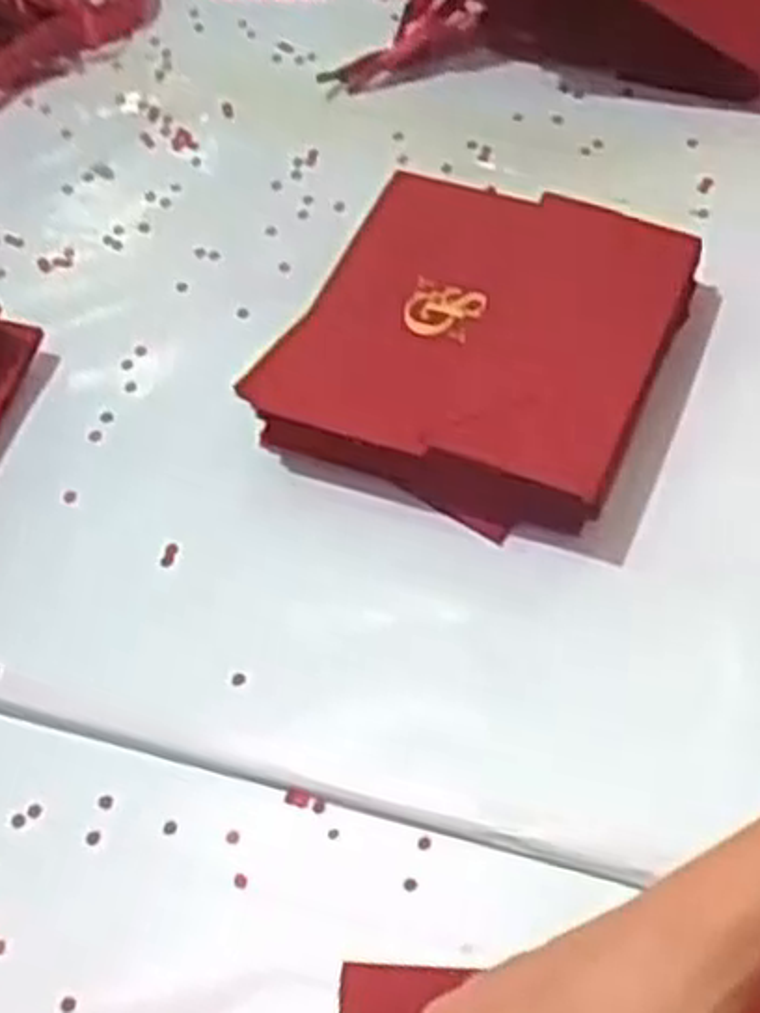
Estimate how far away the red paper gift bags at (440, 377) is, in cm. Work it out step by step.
Opposite edges: (246, 370), (599, 515)
Real size: about 15.5 cm
Size in pixels = sqrt((599 - 246)^2 + (515 - 370)^2) = 382 px
Focal length: about 1330 px
Depth = focal length * real size / size in pixels = 1330 * 15.5 / 382 = 54.0 cm
